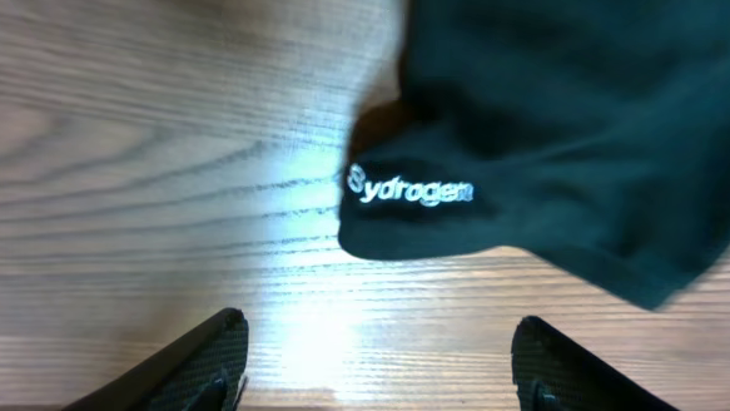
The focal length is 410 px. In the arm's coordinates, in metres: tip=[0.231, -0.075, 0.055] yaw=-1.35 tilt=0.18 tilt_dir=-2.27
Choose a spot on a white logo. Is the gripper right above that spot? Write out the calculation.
White logo: pixel (433, 193)
Spot straight below the gripper: (364, 193)
Offset right in the image ≈ 0.026 m
Offset up in the image ≈ -0.004 m
Image right, in the arm's axes = (cos(yaw), sin(yaw)) = (cos(-1.35), sin(-1.35)) = (0.219, -0.976)
Image up, in the arm's axes = (-sin(yaw), cos(yaw)) = (0.976, 0.219)
Move = offset right * image right + offset up * image up = 0.026 * (0.219, -0.976) + (-0.004) * (0.976, 0.219) = (0.002, -0.026) m
Goal = tip + move = (0.231, -0.075) + (0.002, -0.026) = (0.233, -0.101) m
Distance to move = sqrt(0.002^2 + (-0.026)^2) = 0.026 m
Lined up (within 0.02 m)? 0.026 >= 0.02, so no
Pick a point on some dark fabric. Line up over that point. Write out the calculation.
Dark fabric: pixel (591, 68)
Spot straight below the gripper: (364, 193)
Offset right in the image ≈ 0.068 m
Offset up in the image ≈ 0.044 m
Image right, in the arm's axes = (cos(yaw), sin(yaw)) = (cos(-1.35), sin(-1.35)) = (0.219, -0.976)
Image up, in the arm's axes = (-sin(yaw), cos(yaw)) = (0.976, 0.219)
Move = offset right * image right + offset up * image up = 0.068 * (0.219, -0.976) + 0.044 * (0.976, 0.219) = (0.058, -0.057) m
Goal = tip + move = (0.231, -0.075) + (0.058, -0.057) = (0.289, -0.132) m
Distance to move = sqrt(0.058^2 + (-0.057)^2) = 0.081 m
Lined up already (within 0.02 m)? 0.081 >= 0.02, so no
